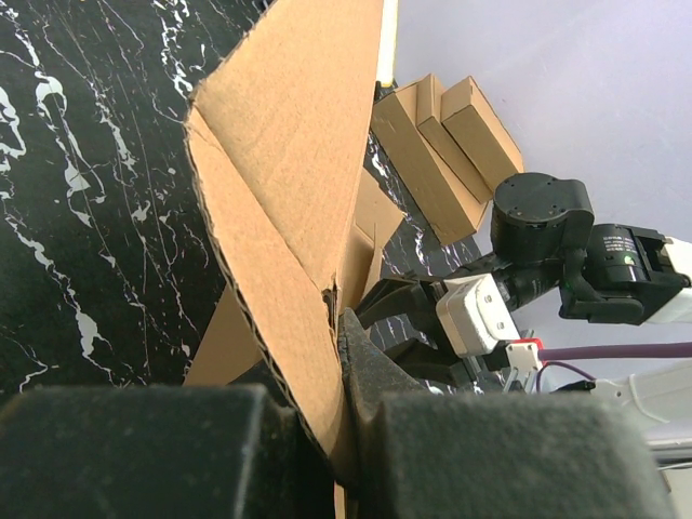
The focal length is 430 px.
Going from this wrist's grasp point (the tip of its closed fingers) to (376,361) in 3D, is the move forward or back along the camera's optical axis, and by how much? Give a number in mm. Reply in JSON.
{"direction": "back", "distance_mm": 55}

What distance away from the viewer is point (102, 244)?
0.968ft

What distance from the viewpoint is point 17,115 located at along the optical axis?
28.4 centimetres

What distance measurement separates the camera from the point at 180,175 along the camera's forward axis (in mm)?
366

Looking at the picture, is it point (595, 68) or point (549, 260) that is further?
point (595, 68)

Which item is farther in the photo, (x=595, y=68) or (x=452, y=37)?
(x=452, y=37)

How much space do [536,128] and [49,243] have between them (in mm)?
796

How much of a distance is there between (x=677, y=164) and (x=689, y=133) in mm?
50

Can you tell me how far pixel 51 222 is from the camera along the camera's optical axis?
0.28 meters

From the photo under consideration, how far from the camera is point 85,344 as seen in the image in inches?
10.43

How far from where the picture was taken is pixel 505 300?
13.91 inches

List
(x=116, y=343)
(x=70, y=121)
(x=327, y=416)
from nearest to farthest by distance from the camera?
(x=327, y=416)
(x=116, y=343)
(x=70, y=121)

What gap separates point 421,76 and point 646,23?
378 millimetres

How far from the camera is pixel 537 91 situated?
769mm

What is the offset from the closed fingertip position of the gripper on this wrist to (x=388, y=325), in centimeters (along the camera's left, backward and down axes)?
(-6.4, -37.0, 5.9)

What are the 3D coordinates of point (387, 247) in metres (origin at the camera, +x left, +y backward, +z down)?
(-0.068, -0.585, -0.021)

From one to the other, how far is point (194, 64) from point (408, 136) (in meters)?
0.35

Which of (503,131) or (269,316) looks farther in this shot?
(503,131)

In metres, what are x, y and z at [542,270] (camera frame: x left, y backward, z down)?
(-0.177, -0.365, 0.007)

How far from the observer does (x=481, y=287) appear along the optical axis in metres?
0.28

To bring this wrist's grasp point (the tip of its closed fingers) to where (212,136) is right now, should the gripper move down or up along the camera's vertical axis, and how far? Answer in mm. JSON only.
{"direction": "up", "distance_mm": 42}

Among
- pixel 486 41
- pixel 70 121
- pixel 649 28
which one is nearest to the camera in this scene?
pixel 70 121

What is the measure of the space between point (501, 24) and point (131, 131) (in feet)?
2.35

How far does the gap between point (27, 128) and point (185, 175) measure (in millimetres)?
117

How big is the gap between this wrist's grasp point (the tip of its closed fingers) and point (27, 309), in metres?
0.21

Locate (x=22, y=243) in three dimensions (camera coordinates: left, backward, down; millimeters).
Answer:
(195, -258, -12)

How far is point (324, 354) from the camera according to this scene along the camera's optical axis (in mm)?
86
